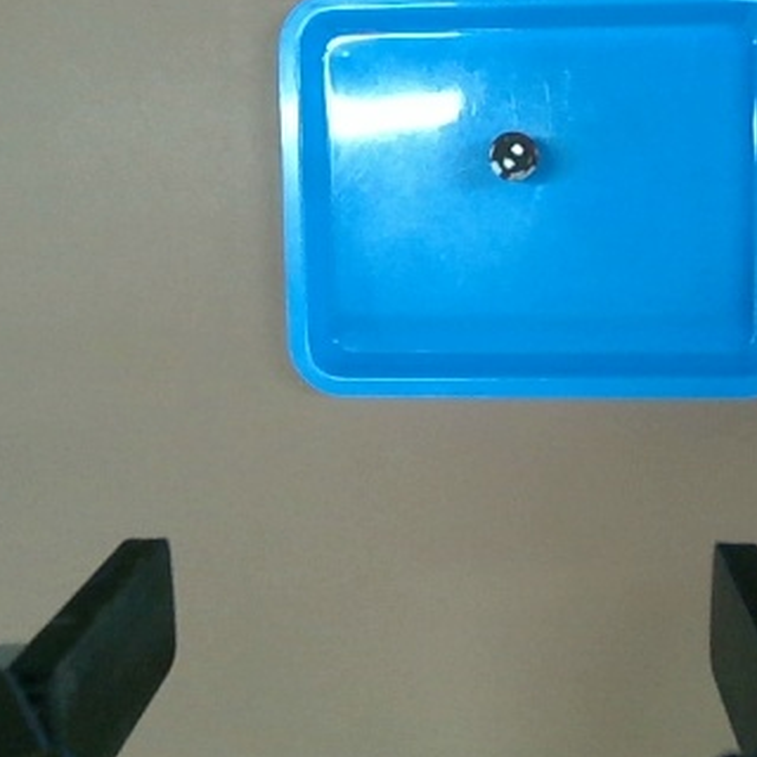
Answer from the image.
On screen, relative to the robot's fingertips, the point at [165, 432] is higher.
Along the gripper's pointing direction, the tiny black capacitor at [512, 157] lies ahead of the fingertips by 40.9 centimeters.
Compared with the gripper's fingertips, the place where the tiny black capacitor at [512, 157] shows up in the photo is higher.
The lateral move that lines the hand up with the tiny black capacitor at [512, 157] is 1.7 centimeters right.
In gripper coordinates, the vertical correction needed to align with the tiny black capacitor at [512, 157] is 8.2 centimeters up.
